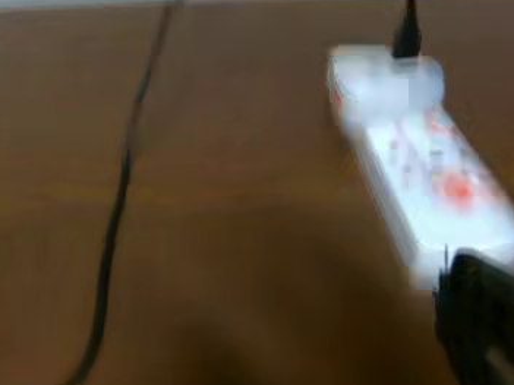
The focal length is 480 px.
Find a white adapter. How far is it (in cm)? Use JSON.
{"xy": [450, 212], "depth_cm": 25.3}
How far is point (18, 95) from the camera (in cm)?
41.6
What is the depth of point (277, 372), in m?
0.217
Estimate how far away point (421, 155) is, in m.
0.290
